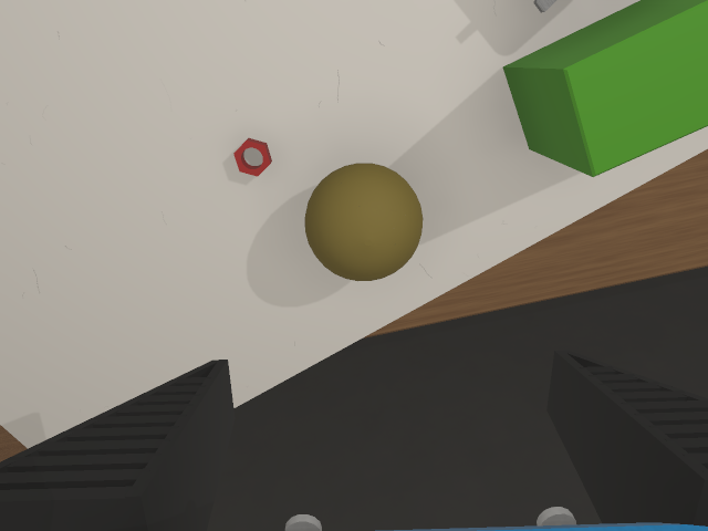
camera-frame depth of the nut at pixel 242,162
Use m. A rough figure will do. 0.25m
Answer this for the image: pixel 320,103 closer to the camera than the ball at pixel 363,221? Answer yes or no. No
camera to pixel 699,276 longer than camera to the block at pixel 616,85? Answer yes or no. Yes
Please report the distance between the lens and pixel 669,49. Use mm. 179mm
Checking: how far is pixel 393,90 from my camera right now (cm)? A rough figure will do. 24cm
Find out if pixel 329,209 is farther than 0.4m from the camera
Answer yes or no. No
